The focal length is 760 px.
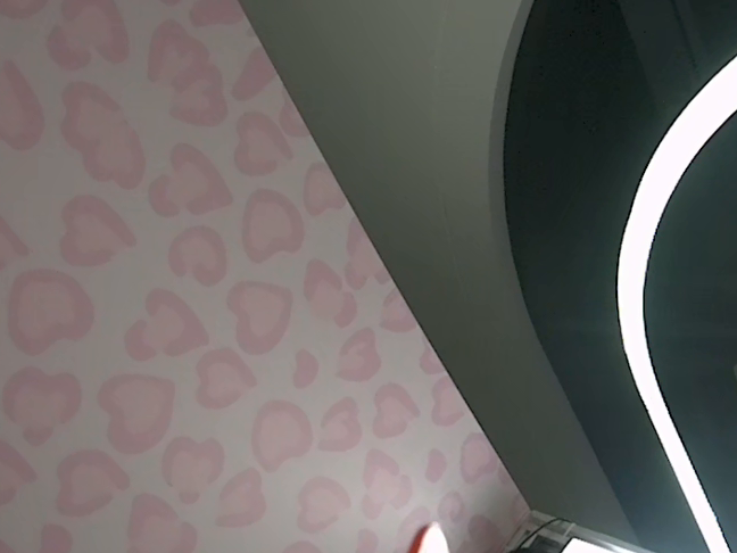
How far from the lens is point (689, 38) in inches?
86.99

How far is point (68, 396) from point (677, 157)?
1620 millimetres

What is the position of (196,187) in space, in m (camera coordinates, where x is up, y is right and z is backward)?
(0.076, -0.165, -0.747)

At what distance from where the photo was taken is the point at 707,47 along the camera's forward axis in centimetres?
221.6

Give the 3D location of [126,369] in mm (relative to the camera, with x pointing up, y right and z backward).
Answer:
(-84, -224, -706)

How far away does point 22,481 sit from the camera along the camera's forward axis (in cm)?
65.3

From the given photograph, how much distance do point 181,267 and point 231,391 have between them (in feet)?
0.411

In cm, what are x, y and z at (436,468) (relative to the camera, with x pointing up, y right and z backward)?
(-21.9, 8.1, -89.9)

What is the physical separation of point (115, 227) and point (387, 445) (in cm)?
37.2

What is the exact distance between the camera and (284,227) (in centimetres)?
80.1

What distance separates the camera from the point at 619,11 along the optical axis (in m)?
2.320

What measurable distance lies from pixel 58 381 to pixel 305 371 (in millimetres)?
249

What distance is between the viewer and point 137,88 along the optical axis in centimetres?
71.6

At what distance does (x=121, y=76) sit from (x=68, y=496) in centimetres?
35.5

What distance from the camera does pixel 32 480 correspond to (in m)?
0.657

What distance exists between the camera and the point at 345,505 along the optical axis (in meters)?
0.830

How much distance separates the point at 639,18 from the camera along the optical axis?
2267mm
